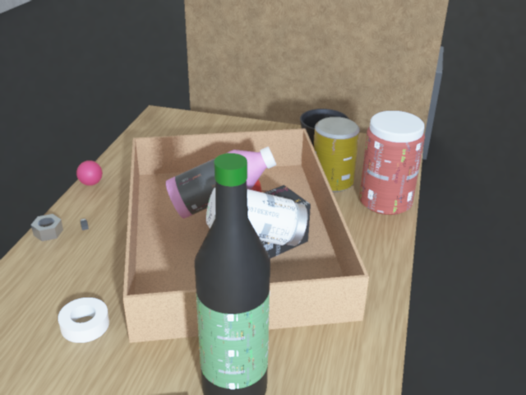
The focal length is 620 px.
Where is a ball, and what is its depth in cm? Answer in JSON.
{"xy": [89, 173], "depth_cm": 104.6}
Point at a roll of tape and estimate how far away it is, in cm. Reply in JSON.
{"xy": [87, 327], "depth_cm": 76.9}
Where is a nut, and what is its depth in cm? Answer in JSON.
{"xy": [47, 227], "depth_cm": 93.7}
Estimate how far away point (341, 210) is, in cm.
102.2
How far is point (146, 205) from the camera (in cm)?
102.1
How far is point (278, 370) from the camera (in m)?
0.74
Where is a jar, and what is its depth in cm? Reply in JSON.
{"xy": [391, 162], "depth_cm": 95.2}
